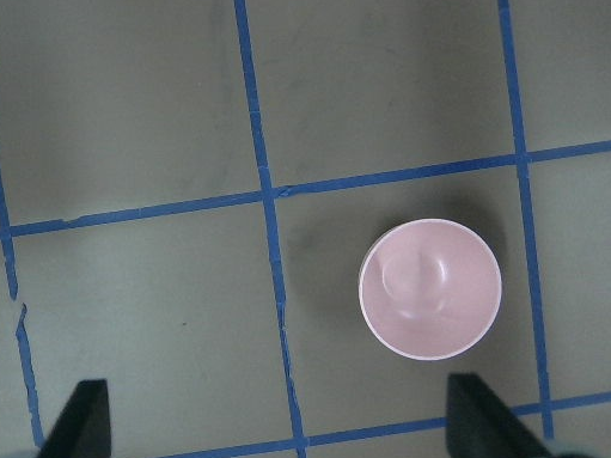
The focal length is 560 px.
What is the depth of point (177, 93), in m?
0.502
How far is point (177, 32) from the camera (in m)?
0.498
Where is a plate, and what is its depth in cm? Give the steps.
Position in the image: (431, 278)
Endpoints: (359, 289), (500, 289)
Size in the image = 500 - 359 = 141 px
Actual size ≈ 11.8 cm
Depth = focal length * actual size / size in the image = 560 * 11.8 / 141 = 46.9 cm
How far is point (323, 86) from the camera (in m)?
0.502
